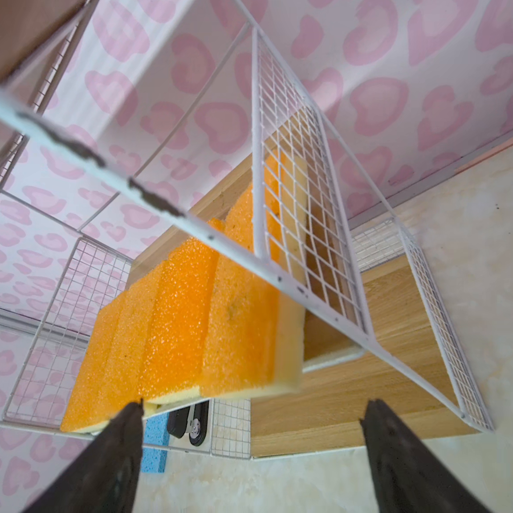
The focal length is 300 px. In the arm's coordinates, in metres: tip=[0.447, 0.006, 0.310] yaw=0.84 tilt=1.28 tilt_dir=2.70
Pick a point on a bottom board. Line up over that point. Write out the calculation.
Bottom board: at (309, 421)
Where the gripper would land: (487, 476)
Error right in the picture ≈ -0.169 m
Error up in the picture ≈ 0.063 m
Picture right, in the arm's axes = (cos(yaw), sin(yaw)) = (cos(0.84), sin(0.84)) = (0.667, 0.745)
Picture up, in the arm's axes = (-sin(yaw), cos(yaw)) = (-0.745, 0.667)
Move = error right × picture right + error up × picture up = -0.169 × (0.667, 0.745) + 0.063 × (-0.745, 0.667) = (-0.160, -0.084) m
New position = tip + move = (0.447, 0.006) + (-0.160, -0.084) = (0.287, -0.078) m
Length of the move = √((-0.160)² + (-0.084)²) = 0.181 m
Lined up to begin with (within 0.02 m)? 0.181 ≥ 0.02, so no
